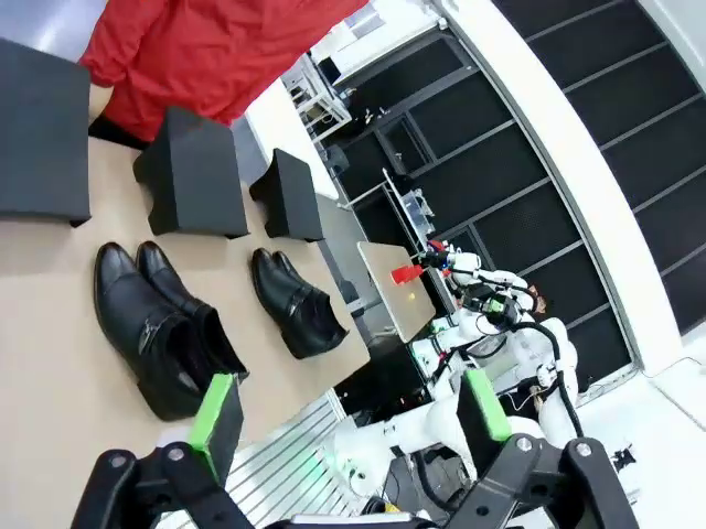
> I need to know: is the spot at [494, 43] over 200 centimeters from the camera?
Yes.
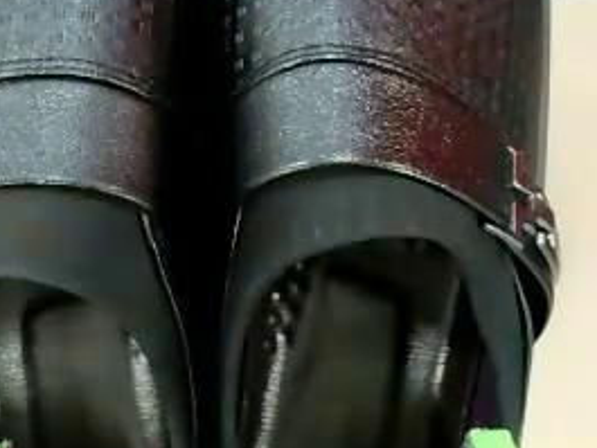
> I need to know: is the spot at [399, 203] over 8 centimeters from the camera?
Yes.
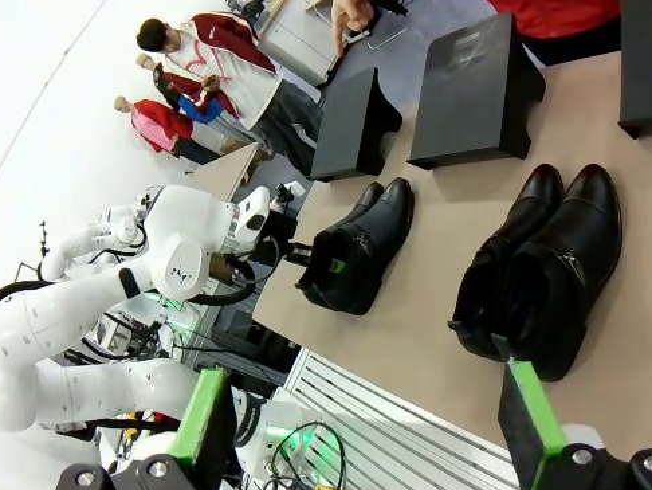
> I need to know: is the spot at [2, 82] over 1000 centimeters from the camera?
No.
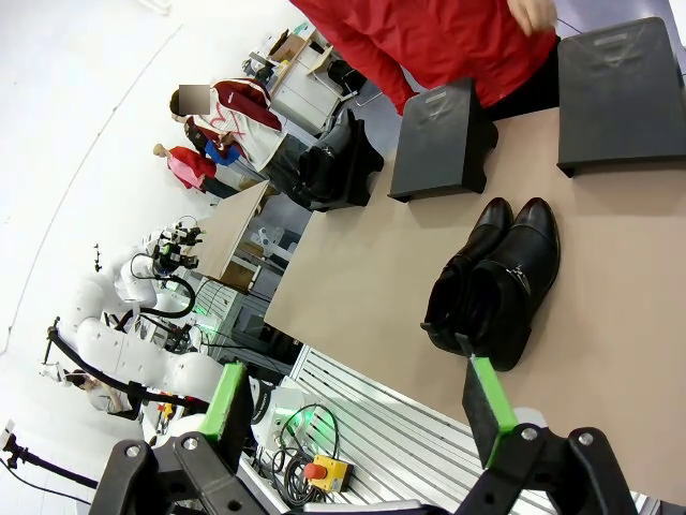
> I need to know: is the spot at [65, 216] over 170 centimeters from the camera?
Yes.
